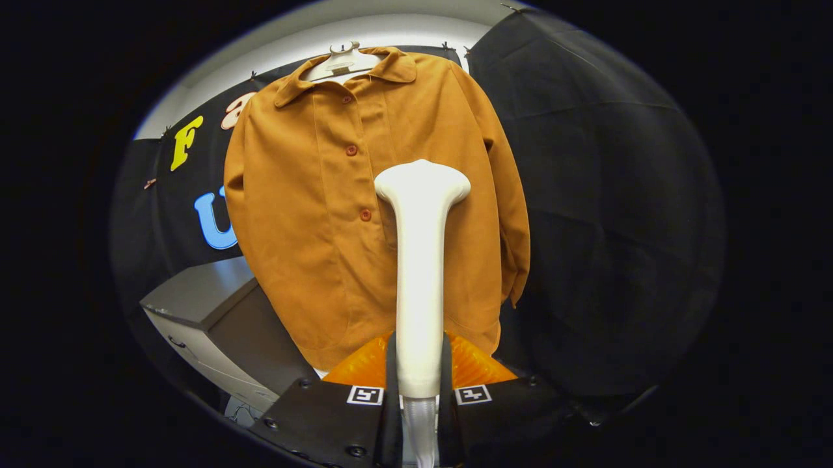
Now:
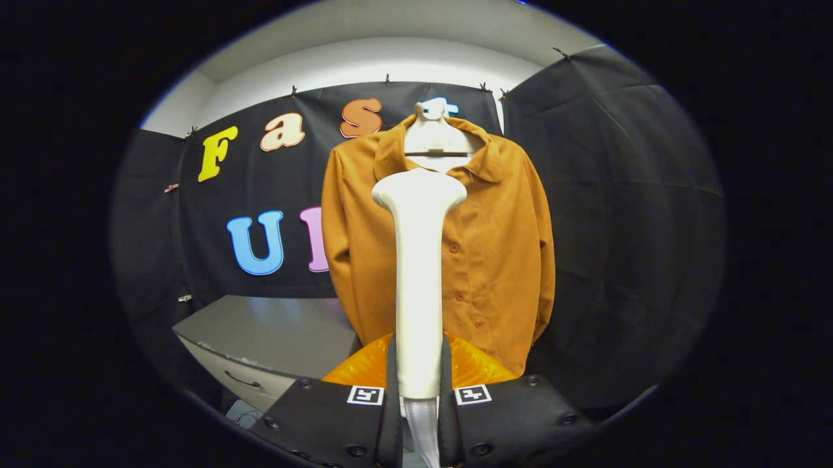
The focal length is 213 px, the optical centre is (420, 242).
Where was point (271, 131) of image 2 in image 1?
[231, 112]
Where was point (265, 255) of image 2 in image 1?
[227, 226]
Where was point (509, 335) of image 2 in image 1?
[457, 283]
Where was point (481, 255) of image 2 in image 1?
[390, 160]
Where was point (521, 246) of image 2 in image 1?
[452, 146]
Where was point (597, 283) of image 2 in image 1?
[593, 227]
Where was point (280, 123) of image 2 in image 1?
[239, 103]
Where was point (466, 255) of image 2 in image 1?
[367, 161]
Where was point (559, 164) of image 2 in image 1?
[527, 99]
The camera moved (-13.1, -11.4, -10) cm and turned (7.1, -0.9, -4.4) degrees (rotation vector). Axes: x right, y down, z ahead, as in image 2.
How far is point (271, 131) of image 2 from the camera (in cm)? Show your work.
Same point in image 1: (231, 112)
Lens distortion: too large to triangulate
Depth by eye ≈ 66.7 cm
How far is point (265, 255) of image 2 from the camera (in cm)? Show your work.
Same point in image 1: (227, 226)
Lens distortion: too large to triangulate
Depth by eye ≈ 75.2 cm
